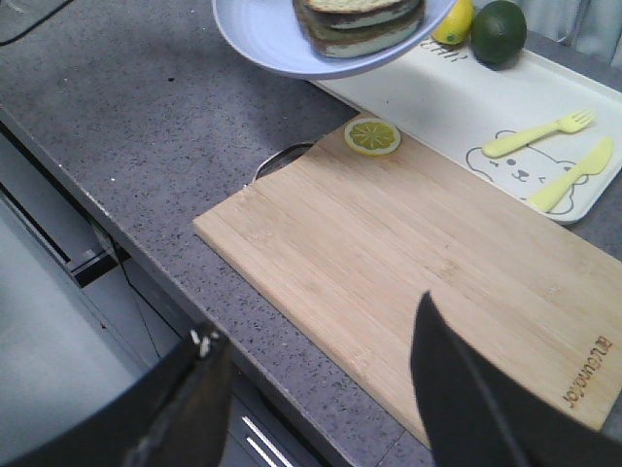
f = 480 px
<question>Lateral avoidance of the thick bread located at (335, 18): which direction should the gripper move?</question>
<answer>Left.</answer>
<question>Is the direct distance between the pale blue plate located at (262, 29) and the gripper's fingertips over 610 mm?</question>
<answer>No.</answer>
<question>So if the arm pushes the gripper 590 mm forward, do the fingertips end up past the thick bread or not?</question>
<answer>Yes.</answer>
